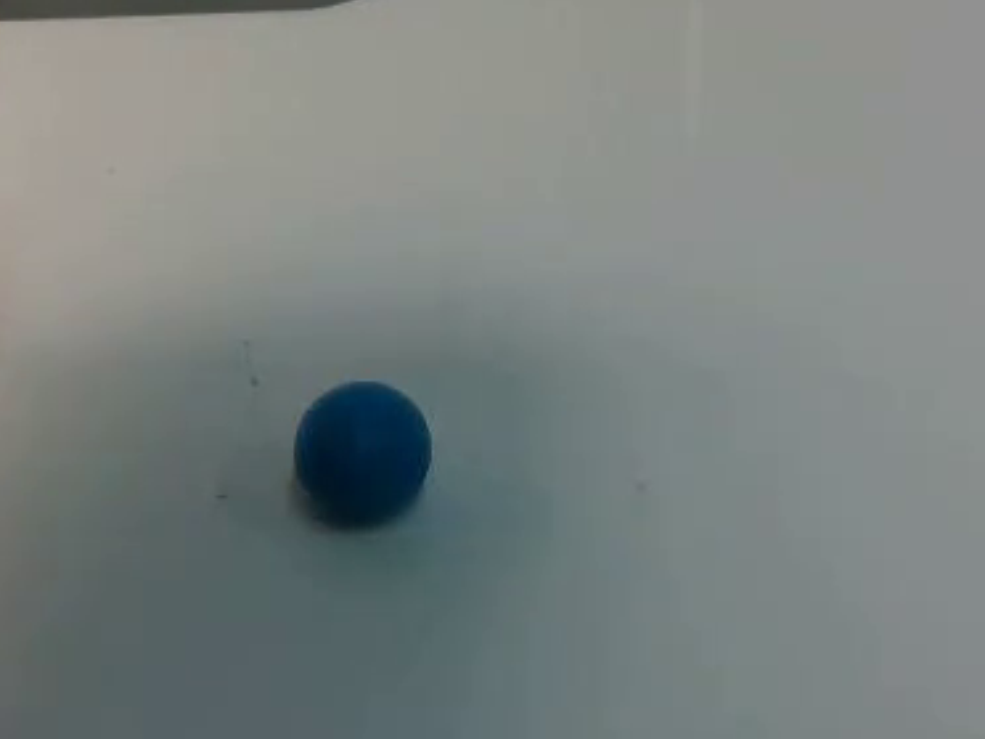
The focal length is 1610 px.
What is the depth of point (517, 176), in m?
0.652
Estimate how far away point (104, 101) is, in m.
0.716
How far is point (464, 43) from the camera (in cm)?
72.0
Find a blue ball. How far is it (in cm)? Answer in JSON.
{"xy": [361, 443], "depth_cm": 50.3}
